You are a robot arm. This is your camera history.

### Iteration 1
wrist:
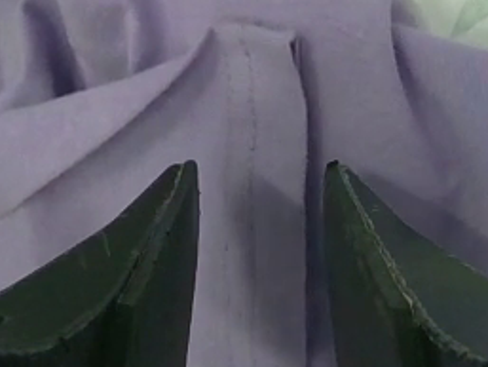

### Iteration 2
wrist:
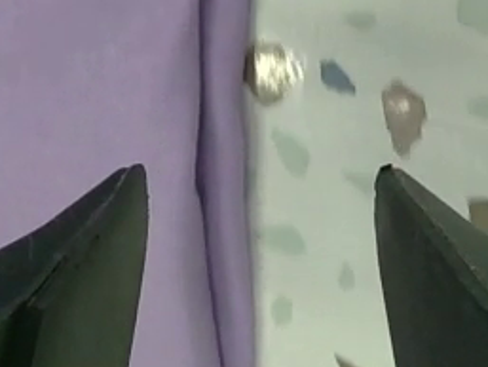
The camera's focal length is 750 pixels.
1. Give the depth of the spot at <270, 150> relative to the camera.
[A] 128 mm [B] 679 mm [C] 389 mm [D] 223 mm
D
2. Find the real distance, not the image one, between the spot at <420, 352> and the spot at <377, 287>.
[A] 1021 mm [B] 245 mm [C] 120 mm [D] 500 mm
C
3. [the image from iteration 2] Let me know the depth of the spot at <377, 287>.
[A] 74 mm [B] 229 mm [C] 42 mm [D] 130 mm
B
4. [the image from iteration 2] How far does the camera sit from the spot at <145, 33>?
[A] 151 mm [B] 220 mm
B
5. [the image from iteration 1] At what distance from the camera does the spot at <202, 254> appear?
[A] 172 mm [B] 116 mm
A
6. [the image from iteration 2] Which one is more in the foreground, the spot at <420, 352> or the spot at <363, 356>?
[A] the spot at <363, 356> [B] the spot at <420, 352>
B
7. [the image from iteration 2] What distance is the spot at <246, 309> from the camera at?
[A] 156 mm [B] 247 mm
B
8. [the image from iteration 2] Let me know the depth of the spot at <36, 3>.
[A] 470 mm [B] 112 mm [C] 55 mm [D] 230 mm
D
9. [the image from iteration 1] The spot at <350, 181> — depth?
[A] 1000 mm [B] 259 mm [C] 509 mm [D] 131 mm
D
